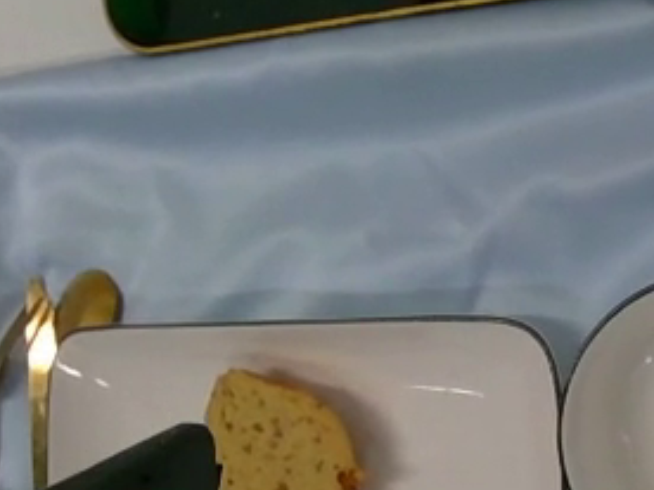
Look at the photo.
Pixel <430, 43> is at a depth of 37 centimeters.
The distance from the camera to pixel <385, 453> is 37 centimeters.
The segment joining pixel <562, 434> and pixel <430, 43> has a length of 16 centimeters.
The estimated distance from pixel <640, 434> to pixel <150, 476> is 23 centimeters.
The camera's distance to pixel <562, 434> is greater than its distance to pixel <150, 476> by 17 centimeters.
The distance from the camera to pixel <508, 337> is 34 centimeters.
The direct distance between pixel <385, 453> and pixel <60, 422> works out to 17 centimeters.
